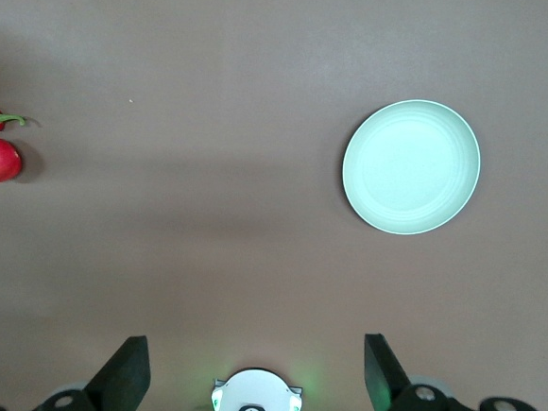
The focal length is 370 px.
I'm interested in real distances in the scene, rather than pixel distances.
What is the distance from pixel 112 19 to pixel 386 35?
0.439m

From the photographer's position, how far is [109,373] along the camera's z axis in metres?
0.119

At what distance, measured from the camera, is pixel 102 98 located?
628 mm

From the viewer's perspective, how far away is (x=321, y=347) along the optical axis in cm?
72.2

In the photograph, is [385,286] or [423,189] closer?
[423,189]

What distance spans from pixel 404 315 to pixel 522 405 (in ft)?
2.115

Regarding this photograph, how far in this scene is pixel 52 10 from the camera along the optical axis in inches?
23.52

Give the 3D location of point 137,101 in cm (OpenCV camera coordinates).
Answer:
(-23.2, -17.7, 62.5)

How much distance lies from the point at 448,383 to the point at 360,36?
2.224 ft

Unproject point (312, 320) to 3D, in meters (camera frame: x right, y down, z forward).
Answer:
(0.074, 0.224, 0.708)

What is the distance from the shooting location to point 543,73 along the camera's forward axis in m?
0.564

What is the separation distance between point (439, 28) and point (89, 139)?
61.0 centimetres

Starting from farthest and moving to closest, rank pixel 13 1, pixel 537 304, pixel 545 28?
pixel 537 304 → pixel 13 1 → pixel 545 28

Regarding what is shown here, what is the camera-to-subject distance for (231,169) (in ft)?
2.109

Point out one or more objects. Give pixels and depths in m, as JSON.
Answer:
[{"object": "green plate", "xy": [411, 166], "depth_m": 0.613}]

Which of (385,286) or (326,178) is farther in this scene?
(385,286)

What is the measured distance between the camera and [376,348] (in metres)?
0.132

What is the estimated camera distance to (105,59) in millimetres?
611
